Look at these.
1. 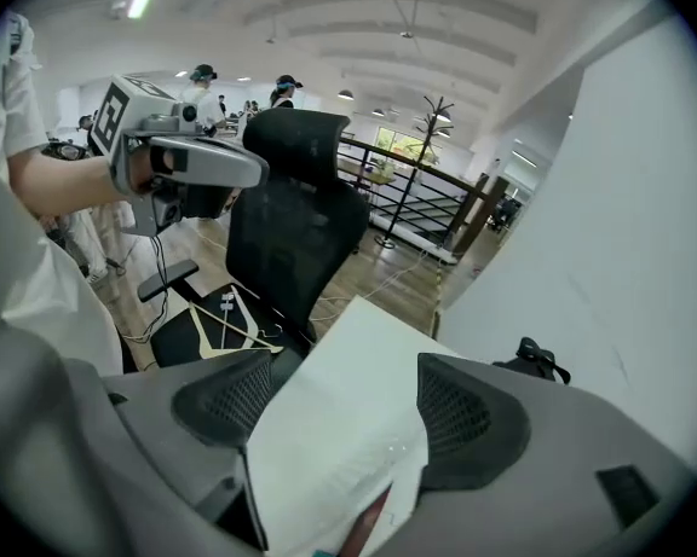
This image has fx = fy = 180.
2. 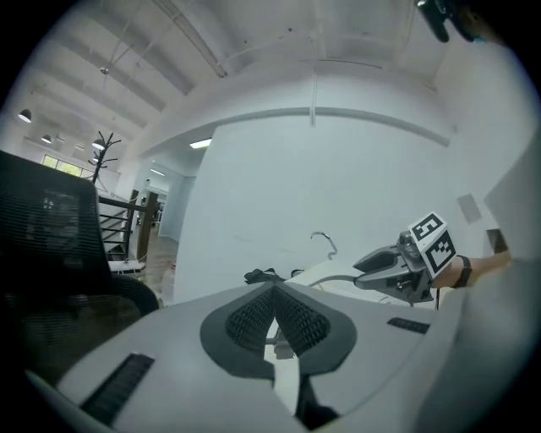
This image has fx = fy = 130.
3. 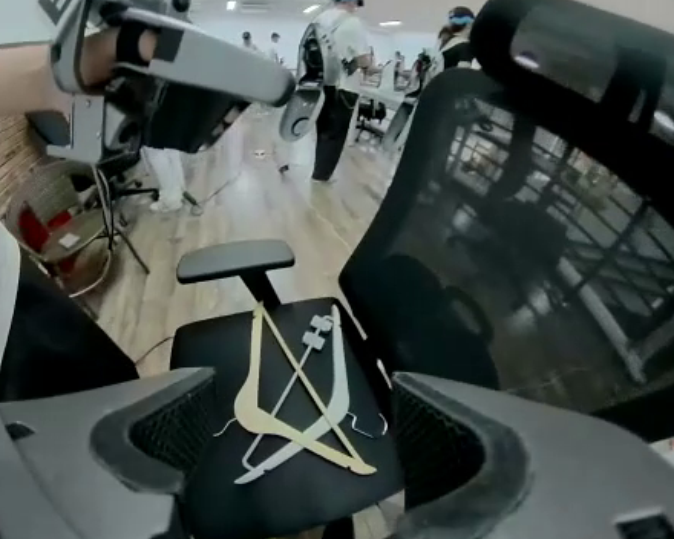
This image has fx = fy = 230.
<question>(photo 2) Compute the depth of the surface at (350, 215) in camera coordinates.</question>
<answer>0.705 m.</answer>
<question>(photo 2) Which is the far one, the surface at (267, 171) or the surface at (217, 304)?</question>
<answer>The surface at (267, 171).</answer>
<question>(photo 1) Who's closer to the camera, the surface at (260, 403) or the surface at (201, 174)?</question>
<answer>The surface at (260, 403).</answer>
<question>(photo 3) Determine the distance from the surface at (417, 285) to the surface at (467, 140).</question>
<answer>0.234 m.</answer>
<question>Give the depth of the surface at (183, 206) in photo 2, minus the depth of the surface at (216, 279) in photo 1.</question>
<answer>2.498 m.</answer>
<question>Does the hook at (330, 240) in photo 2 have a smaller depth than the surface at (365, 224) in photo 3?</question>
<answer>Yes.</answer>
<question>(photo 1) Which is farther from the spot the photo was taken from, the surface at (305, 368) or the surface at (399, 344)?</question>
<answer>The surface at (399, 344).</answer>
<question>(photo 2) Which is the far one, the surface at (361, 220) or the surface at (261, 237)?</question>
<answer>The surface at (261, 237).</answer>
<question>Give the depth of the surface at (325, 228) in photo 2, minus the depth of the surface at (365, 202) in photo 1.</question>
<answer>0.346 m.</answer>
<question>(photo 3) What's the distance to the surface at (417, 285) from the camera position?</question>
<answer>0.379 m.</answer>
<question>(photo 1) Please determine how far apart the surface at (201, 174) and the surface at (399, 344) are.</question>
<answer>0.487 m.</answer>
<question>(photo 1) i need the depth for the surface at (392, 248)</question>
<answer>2.312 m.</answer>
